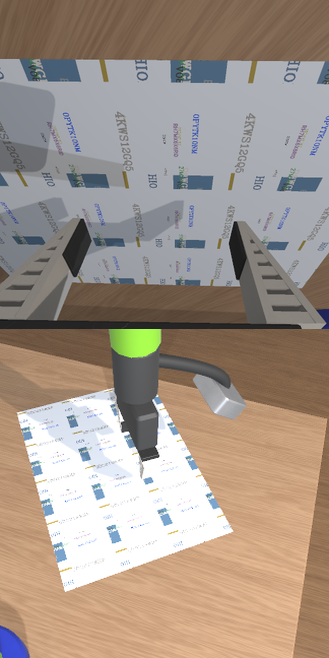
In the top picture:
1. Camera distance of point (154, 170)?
128 mm.
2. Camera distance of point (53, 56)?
96 mm.
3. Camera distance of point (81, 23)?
87 mm.
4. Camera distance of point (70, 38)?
90 mm.
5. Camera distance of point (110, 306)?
256 mm.
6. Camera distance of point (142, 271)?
201 mm.
